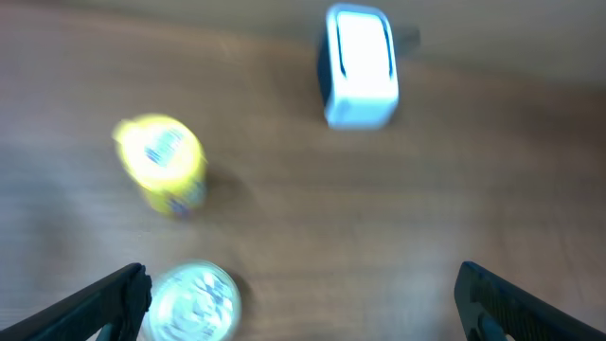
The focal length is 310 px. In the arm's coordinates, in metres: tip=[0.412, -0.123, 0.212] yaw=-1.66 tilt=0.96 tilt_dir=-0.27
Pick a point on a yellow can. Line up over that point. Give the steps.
Yellow can: at (161, 152)
Spot straight below the gripper: (243, 313)
Gap right in the picture ≈ -0.079 m
Gap up in the picture ≈ 0.103 m
Picture right, in the arm's axes = (cos(yaw), sin(yaw)) = (cos(-1.66), sin(-1.66)) = (-0.089, -0.996)
Picture up, in the arm's axes = (-sin(yaw), cos(yaw)) = (0.996, -0.089)
Move = gap right · picture right + gap up · picture up = -0.079 · (-0.089, -0.996) + 0.103 · (0.996, -0.089) = (0.110, 0.070) m
Target = tip + move = (0.412, -0.123) + (0.110, 0.070) = (0.522, -0.053) m
Length of the move = √(0.110² + 0.070²) = 0.130 m
Lined up before the move (within 0.02 m)? 0.130 ≥ 0.02, so no
